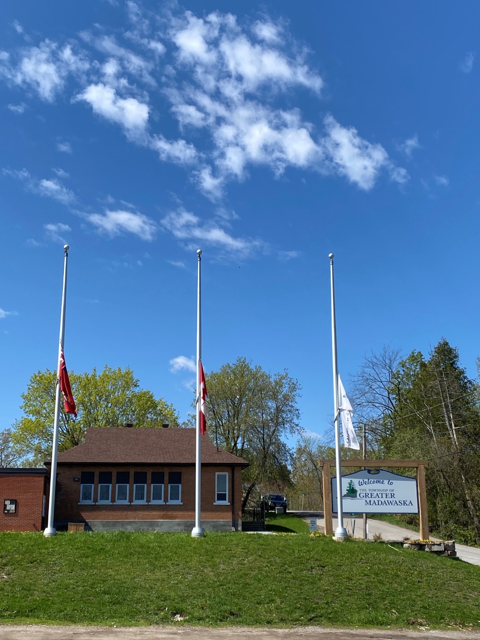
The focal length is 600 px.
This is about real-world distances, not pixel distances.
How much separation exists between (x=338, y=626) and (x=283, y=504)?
151ft

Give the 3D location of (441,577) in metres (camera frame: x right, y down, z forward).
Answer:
(6.26, 7.99, 18.45)

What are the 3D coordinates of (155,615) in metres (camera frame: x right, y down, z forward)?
(-2.06, 7.24, 14.58)

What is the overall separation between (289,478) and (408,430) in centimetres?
1374

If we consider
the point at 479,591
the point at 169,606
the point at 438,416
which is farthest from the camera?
the point at 438,416

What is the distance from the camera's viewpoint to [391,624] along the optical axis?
1488 cm

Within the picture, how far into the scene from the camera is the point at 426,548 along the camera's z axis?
2239 cm

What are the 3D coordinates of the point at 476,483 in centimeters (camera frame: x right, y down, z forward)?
(1536, 1061, 3859)

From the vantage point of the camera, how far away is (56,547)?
765 inches

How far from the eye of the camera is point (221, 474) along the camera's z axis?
33.3 meters

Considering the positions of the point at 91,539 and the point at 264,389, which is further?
the point at 264,389

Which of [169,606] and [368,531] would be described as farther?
[368,531]

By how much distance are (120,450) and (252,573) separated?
1787cm

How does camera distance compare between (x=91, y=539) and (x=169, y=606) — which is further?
(x=91, y=539)

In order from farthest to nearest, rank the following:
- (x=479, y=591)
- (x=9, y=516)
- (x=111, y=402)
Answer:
(x=111, y=402) > (x=9, y=516) > (x=479, y=591)

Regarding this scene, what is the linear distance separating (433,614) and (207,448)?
66.3 ft

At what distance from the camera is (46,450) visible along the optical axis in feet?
166

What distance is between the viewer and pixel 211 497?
1293 inches

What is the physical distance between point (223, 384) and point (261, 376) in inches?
143

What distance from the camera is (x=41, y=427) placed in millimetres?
49938

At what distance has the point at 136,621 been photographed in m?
14.2

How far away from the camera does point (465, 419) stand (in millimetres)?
44219

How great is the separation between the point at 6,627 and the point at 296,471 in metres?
59.7
